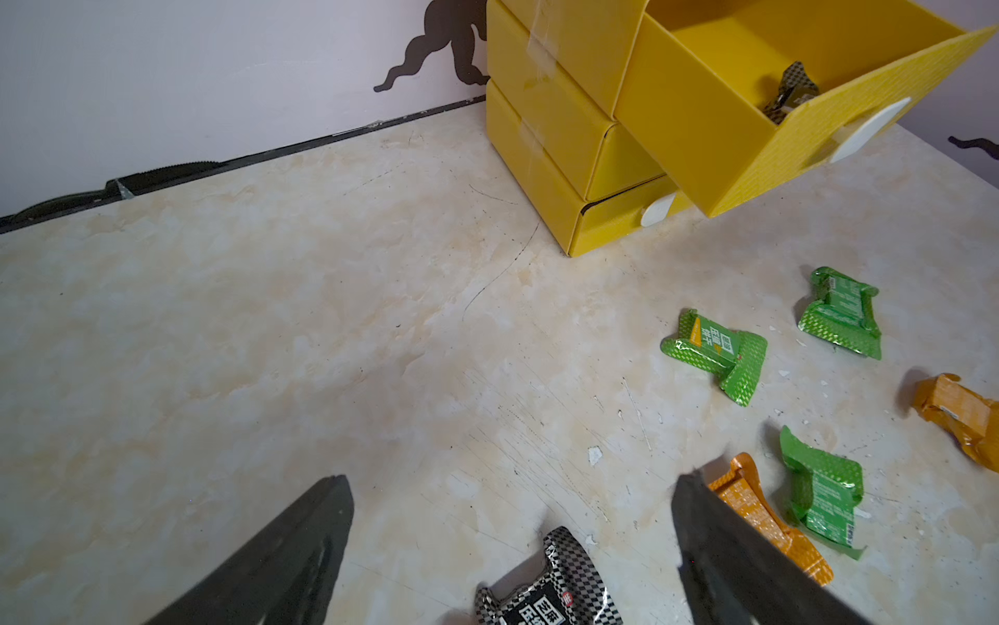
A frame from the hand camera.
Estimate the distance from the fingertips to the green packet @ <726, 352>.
approximately 11in
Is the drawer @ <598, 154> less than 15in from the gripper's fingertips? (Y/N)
Y
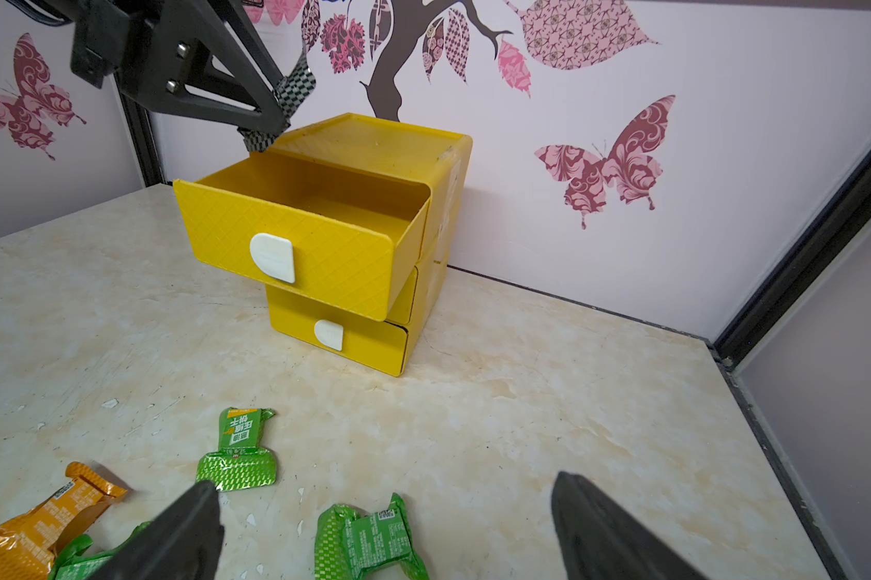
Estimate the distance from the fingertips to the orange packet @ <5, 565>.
approximately 13in
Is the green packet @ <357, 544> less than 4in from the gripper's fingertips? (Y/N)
N
